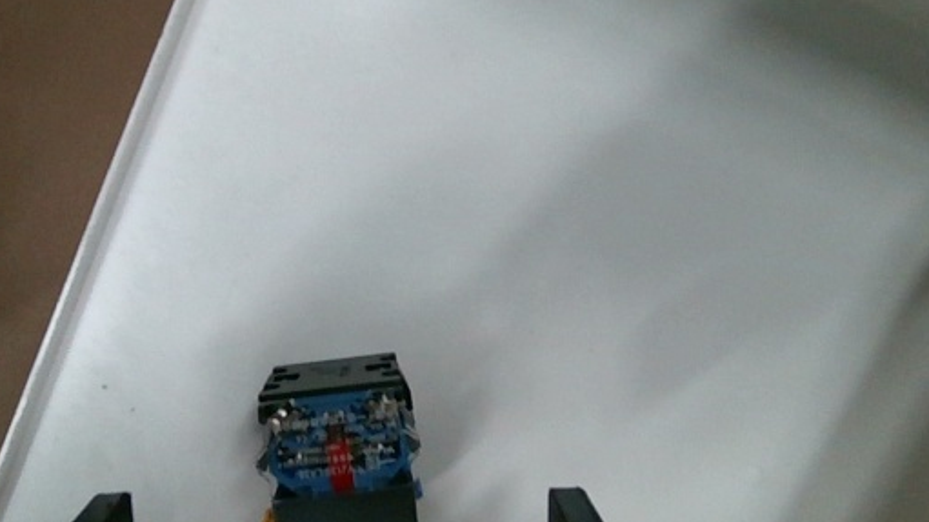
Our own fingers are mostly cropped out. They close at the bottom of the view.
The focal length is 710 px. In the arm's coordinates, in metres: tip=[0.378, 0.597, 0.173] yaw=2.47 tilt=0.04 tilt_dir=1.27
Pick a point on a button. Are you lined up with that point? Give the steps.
Button: at (339, 501)
Going straight down, the gripper lands at: (341, 500)
Offset right in the image ≈ -0.001 m
Offset up in the image ≈ 0.001 m
Image right, in the arm's axes = (cos(yaw), sin(yaw)) = (cos(2.47), sin(2.47)) = (-0.783, 0.622)
Image up, in the arm's axes = (-sin(yaw), cos(yaw)) = (-0.622, -0.783)
Move = offset right × image right + offset up × image up = -0.001 × (-0.783, 0.622) + 0.001 × (-0.622, -0.783) = (0.000, -0.001) m
New position = tip + move = (0.378, 0.597) + (0.000, -0.001) = (0.378, 0.596) m
Distance to move = √(0.000² + (-0.001)²) = 0.001 m
Lined up (within 0.02 m)? 0.001 < 0.02, so yes
